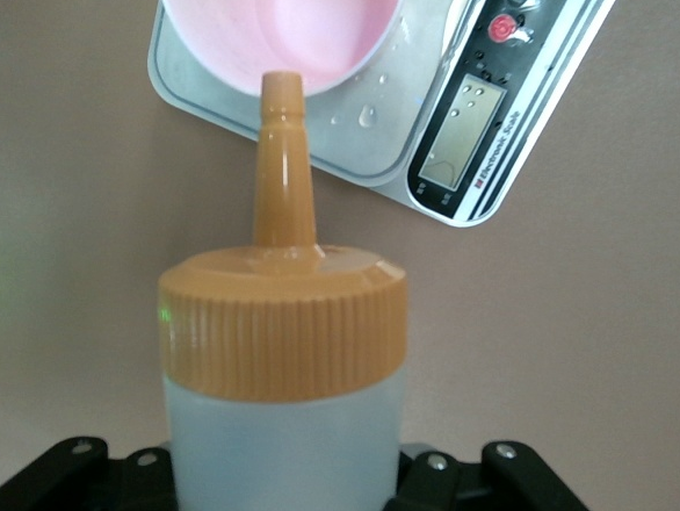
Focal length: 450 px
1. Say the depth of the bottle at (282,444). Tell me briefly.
The depth is 7.5 cm.
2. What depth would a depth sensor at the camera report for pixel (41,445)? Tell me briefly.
Approximately 41.5 cm.
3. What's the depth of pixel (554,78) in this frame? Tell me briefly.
21.2 cm from the camera.
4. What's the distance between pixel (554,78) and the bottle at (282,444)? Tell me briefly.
Roughly 21.1 cm in a straight line.
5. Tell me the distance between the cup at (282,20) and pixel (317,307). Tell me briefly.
About 17.1 cm apart.
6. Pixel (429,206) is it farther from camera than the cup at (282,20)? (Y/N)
Y
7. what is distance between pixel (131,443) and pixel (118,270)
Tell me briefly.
The distance is about 16.5 cm.
